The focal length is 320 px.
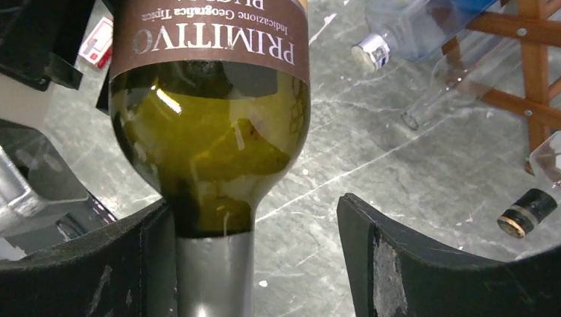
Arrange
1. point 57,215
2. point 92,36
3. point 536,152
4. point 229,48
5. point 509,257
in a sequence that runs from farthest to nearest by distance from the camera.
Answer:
point 92,36 > point 509,257 > point 536,152 > point 57,215 > point 229,48

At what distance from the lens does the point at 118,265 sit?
8.0cm

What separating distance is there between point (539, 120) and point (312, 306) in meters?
0.346

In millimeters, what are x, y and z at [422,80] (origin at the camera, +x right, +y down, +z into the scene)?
(201, -110, 458)

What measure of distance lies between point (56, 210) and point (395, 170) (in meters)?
0.398

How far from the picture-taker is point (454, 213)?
43.2 centimetres

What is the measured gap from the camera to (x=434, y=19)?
0.297 m

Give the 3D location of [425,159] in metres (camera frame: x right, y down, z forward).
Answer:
(0.198, 0.002, 0.443)

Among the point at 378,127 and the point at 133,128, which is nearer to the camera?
the point at 133,128

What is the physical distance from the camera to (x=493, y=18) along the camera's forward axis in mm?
319

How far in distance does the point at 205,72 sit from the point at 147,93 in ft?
0.063

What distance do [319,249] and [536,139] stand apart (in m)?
0.298

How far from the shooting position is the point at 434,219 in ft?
1.417

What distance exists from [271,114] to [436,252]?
6.3cm

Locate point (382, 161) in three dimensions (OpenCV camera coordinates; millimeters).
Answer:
(140, 4, 445)

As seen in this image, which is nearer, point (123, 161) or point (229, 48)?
point (229, 48)

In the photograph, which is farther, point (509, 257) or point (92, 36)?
point (92, 36)

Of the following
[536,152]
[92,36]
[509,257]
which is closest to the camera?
[536,152]

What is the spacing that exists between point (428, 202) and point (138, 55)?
16.69 inches

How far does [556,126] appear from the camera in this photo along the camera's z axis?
0.346 m

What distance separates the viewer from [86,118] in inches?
18.56

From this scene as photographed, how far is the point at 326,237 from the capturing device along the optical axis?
17.12 inches

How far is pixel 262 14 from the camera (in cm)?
10.5
